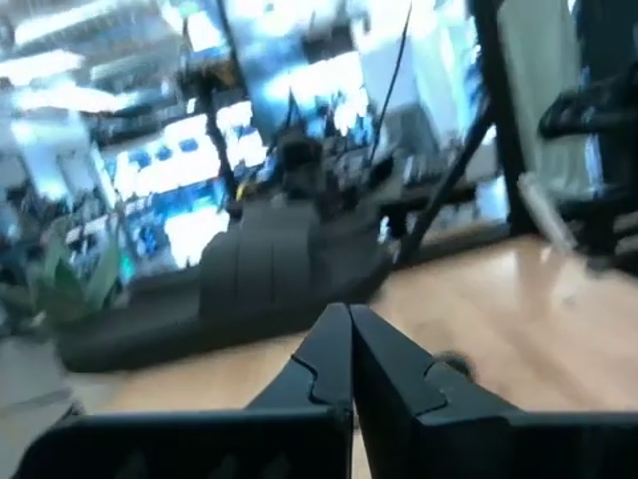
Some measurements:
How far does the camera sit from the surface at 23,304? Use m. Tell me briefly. 0.48 m from the camera.
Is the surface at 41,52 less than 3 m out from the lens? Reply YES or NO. NO
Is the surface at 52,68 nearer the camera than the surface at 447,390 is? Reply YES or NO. NO
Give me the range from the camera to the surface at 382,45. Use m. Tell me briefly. Approximately 4.28 m.
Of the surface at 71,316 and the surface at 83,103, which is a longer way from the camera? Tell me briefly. The more distant is the surface at 83,103.
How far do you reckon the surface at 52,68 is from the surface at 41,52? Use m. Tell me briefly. Looks like 0.16 m.
